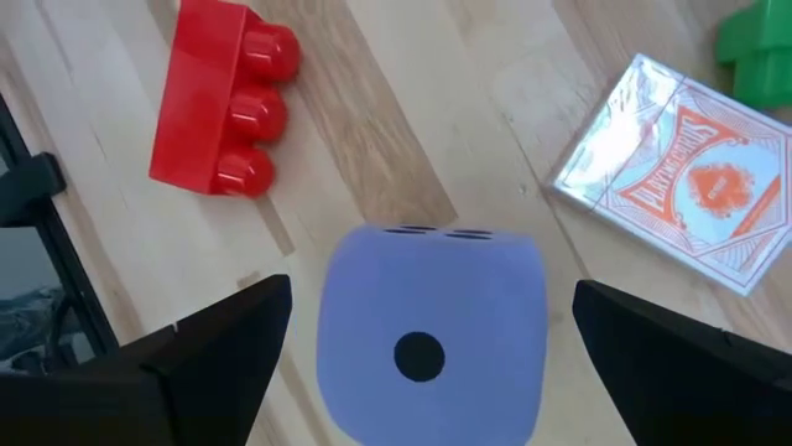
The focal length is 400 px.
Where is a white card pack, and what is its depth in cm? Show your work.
Location: (676, 174)
Edges: (651, 245), (733, 100)
Size in the image = sqrt((733 - 651)^2 + (245 - 100)^2) = 167 px
True size ≈ 6.6 cm
Distance = focal length * true size / size in the image = 400 * 6.6 / 167 = 15.8 cm
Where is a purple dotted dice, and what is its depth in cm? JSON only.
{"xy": [427, 330], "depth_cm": 13.2}
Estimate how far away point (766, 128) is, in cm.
15.9
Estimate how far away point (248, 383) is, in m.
0.08
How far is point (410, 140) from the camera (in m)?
0.21
